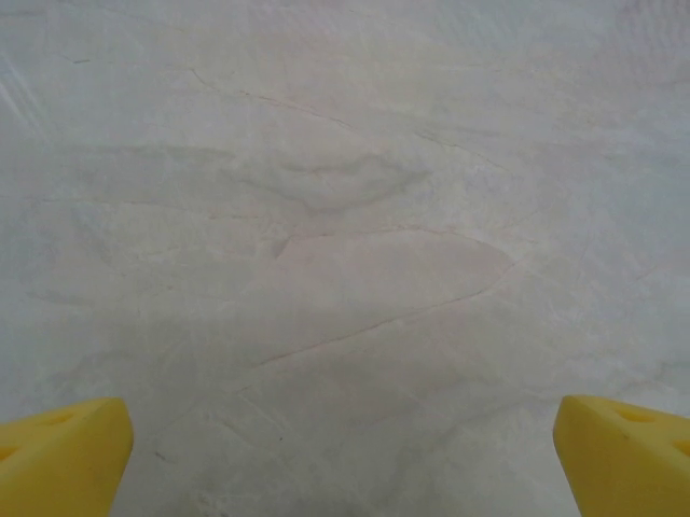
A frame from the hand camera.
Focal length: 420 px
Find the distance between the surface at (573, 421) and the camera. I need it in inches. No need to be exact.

3in

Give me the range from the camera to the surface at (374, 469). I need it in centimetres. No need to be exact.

14cm

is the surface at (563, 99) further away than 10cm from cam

yes

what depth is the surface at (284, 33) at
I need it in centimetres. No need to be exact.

27cm

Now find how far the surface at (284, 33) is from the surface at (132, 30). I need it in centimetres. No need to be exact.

10cm

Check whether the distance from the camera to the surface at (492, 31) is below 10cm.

no

